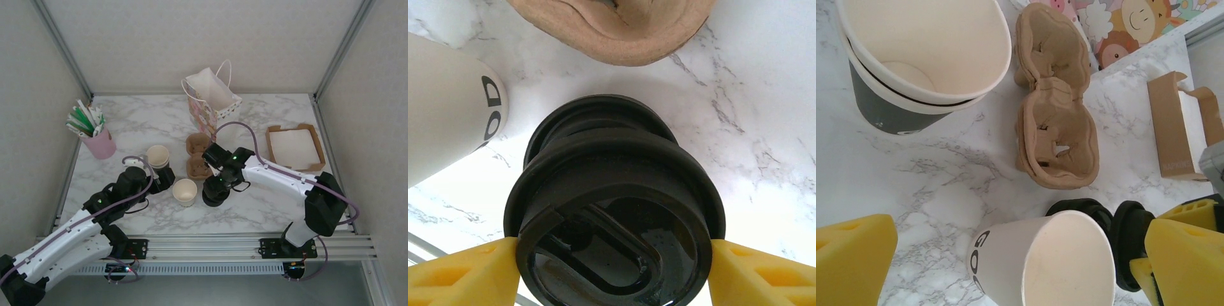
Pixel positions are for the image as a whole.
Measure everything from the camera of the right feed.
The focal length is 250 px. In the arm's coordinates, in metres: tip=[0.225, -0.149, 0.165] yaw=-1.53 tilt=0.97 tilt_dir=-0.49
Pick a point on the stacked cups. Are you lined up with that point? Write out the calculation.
Stacked cups: pixel (912, 63)
Spot straight below the gripper: (916, 224)
Gap right in the picture ≈ -0.027 m
Gap up in the picture ≈ 0.137 m
Picture right, in the arm's axes = (cos(yaw), sin(yaw)) = (cos(-1.53), sin(-1.53)) = (0.041, -0.999)
Picture up, in the arm's axes = (-sin(yaw), cos(yaw)) = (0.999, 0.041)
Move = gap right × picture right + gap up × picture up = -0.027 × (0.041, -0.999) + 0.137 × (0.999, 0.041) = (0.136, 0.033) m
Goal = tip + move = (0.225, -0.149) + (0.136, 0.033) = (0.361, -0.116) m
Distance to move = √(0.136² + 0.033²) = 0.140 m
Lined up (within 0.02 m)? 0.140 ≥ 0.02, so no
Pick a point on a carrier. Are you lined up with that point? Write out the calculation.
Carrier: pixel (1055, 121)
Spot straight below the gripper: (916, 224)
Gap right in the picture ≈ 0.141 m
Gap up in the picture ≈ 0.121 m
Picture right, in the arm's axes = (cos(yaw), sin(yaw)) = (cos(-1.53), sin(-1.53)) = (0.041, -0.999)
Picture up, in the arm's axes = (-sin(yaw), cos(yaw)) = (0.999, 0.041)
Move = gap right × picture right + gap up × picture up = 0.141 × (0.041, -0.999) + 0.121 × (0.999, 0.041) = (0.127, -0.136) m
Goal = tip + move = (0.225, -0.149) + (0.127, -0.136) = (0.352, -0.285) m
Distance to move = √(0.127² + (-0.136)²) = 0.186 m
Lined up (within 0.02 m)? 0.186 ≥ 0.02, so no
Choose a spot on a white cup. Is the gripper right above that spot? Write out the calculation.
White cup: pixel (1042, 261)
Spot straight below the gripper: (916, 224)
Gap right in the picture ≈ 0.116 m
Gap up in the picture ≈ -0.034 m
Picture right, in the arm's axes = (cos(yaw), sin(yaw)) = (cos(-1.53), sin(-1.53)) = (0.041, -0.999)
Picture up, in the arm's axes = (-sin(yaw), cos(yaw)) = (0.999, 0.041)
Move = gap right × picture right + gap up × picture up = 0.116 × (0.041, -0.999) + (-0.034) × (0.999, 0.041) = (-0.029, -0.117) m
Goal = tip + move = (0.225, -0.149) + (-0.029, -0.117) = (0.196, -0.266) m
Distance to move = √((-0.029)² + (-0.117)²) = 0.121 m
Lined up (within 0.02 m)? 0.121 ≥ 0.02, so no
